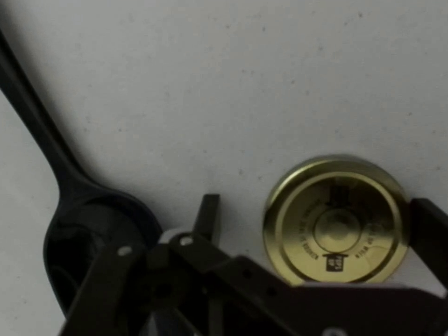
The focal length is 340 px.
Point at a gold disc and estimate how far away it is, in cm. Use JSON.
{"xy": [337, 223], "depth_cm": 15.6}
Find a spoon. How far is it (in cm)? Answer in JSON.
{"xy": [102, 217], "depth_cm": 14.1}
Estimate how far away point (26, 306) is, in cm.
16.8
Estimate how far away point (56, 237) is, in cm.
14.5
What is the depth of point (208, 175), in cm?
15.6
